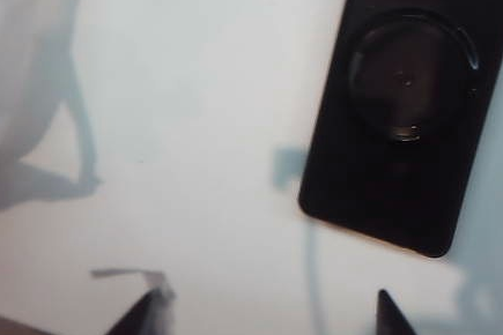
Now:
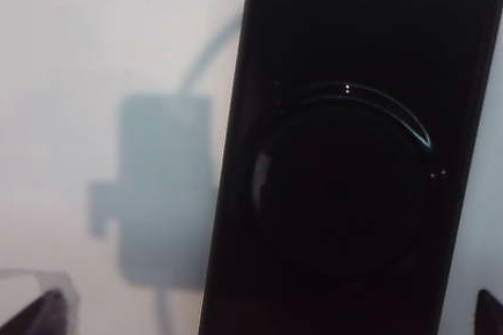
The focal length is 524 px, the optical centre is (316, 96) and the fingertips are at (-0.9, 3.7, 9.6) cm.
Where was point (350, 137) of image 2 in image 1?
[416, 43]
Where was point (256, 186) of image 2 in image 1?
[351, 74]
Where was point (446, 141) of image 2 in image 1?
[485, 50]
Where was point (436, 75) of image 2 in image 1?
[480, 4]
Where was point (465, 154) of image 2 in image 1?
[498, 61]
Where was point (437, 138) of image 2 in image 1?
[478, 47]
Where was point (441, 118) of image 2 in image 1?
[482, 34]
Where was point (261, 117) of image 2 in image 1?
[359, 28]
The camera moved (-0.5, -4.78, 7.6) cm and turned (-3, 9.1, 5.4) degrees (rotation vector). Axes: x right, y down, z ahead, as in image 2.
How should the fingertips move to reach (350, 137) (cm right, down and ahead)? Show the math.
Same point in image 1: (416, 43)
Lens distortion: small
Without the rotation = (416, 43) rotated by (3, -9.1, -5.4) degrees = (325, 11)
Shift in y = 11 - 137 = -126 px
Pixels from centre = 11 - 96 = -85 px
Depth = (focal length * move down - pixels from centre * move ahead) / shift = (524 * (-4.78) - (-85) * 7.6) / (-126) = (-2504.72 - (-646)) / (-126) = -1858.72 / (-126) = 14.8 cm
Right of the camera = (x - centre x) * depth / focal length = (350 - 316) * 14.8 / 524 = 1.0 cm
Down from the camera = (y - centre y) * depth / focal length = (137 - 96) * 14.8 / 524 = 1.2 cm
Offset = (right, down, depth) - fingertips = (1.0, 1.2, 14.8) - (-0.9, 3.7, 9.6) = (1.9, -2.5, 5.2) cm
Between the fingers? no
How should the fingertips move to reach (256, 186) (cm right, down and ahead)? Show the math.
Same point in image 1: (351, 74)
Lens distortion: small
Without the rotation = (351, 74) rotated by (3, -9.1, -5.4) degrees = (264, 47)
Shift in y = 47 - 186 = -139 px
Pixels from centre = 47 - 96 = -49 px
Depth = (focal length * move down - pixels from centre * move ahead) / shift = (524 * (-4.78) - (-49) * 7.6) / (-139) = (-2504.72 - (-372.4)) / (-139) = -2132.32 / (-139) = 15.3 cm
Right of the camera = (x - centre x) * depth / focal length = (256 - 316) * 15.3 / 524 = -1.8 cm
Down from the camera = (y - centre y) * depth / focal length = (186 - 96) * 15.3 / 524 = 2.6 cm
Offset = (right, down, depth) - fingertips = (-1.8, 2.6, 15.3) - (-0.9, 3.7, 9.6) = (-0.9, -1.1, 5.7) cm
Between the fingers? no
